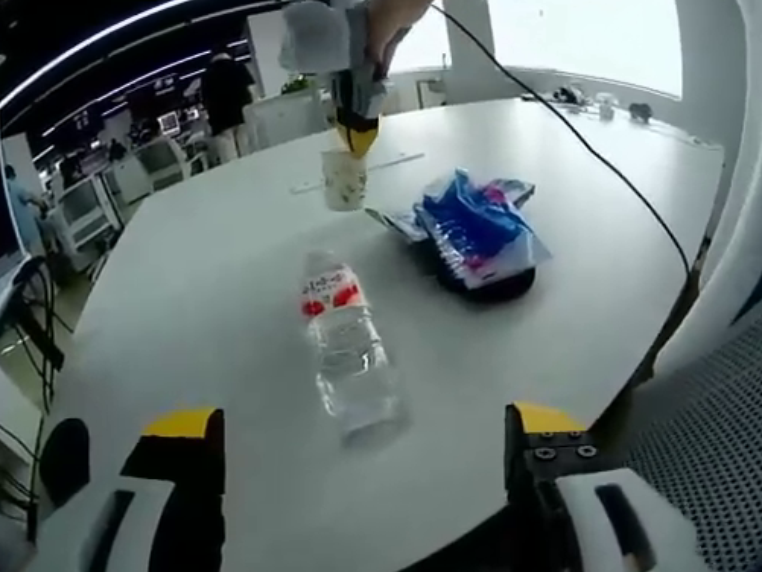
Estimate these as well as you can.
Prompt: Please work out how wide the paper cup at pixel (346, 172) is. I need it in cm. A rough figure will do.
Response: 5 cm

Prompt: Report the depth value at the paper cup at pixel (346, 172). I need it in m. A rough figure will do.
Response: 0.39 m

